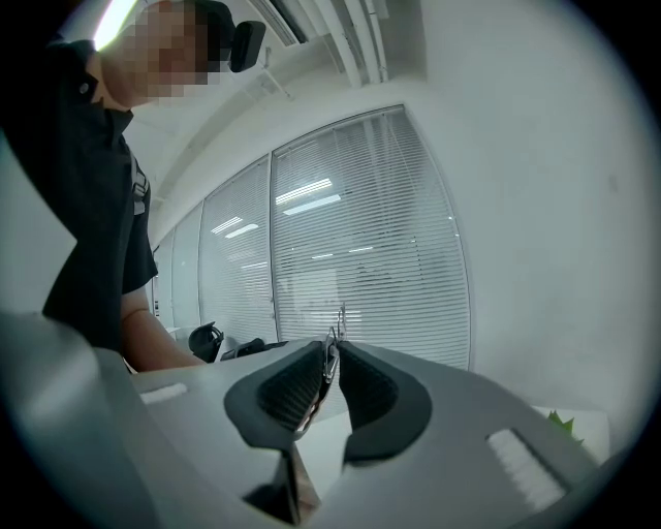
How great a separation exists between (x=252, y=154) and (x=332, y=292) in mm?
1426

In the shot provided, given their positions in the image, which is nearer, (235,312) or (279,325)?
(279,325)

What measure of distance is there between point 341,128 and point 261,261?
3.726 ft

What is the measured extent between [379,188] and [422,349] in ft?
2.866

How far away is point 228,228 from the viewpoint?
1.250 metres

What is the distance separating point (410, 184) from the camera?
2.445 ft

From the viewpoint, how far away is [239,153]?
4.225 ft

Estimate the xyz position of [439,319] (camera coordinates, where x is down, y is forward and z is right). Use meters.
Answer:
(0.281, 0.628, 0.521)

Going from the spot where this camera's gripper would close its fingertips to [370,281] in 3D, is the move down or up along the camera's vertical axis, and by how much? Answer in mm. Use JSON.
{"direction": "down", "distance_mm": 52}

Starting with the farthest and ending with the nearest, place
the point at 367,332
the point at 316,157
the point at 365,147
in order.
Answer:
the point at 316,157 → the point at 365,147 → the point at 367,332

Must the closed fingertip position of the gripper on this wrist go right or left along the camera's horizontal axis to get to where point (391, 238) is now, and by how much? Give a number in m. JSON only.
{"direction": "right", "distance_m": 0.321}

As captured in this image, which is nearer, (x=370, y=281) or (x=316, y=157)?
(x=370, y=281)

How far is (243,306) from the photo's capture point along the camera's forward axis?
1.083m

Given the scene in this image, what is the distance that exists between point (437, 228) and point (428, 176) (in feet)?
1.013

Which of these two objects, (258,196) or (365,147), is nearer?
(365,147)

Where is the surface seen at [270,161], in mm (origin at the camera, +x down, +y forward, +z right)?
(-821, 1117, -496)

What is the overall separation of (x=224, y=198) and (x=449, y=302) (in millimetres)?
1976

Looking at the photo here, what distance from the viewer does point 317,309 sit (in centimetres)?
85.6

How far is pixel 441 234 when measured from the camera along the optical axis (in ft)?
2.195

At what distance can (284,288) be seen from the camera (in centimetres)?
95.0

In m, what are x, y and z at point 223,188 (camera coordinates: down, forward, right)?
(-0.774, 1.389, -1.137)

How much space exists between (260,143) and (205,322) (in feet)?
6.094

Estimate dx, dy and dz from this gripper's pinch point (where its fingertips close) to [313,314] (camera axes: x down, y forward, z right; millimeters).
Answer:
(255, 755, -88)

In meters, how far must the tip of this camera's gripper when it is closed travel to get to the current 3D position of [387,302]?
0.703

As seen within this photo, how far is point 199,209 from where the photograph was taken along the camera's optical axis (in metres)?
1.563

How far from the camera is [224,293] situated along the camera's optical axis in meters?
1.186

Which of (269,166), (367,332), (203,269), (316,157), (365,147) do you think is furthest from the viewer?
(203,269)
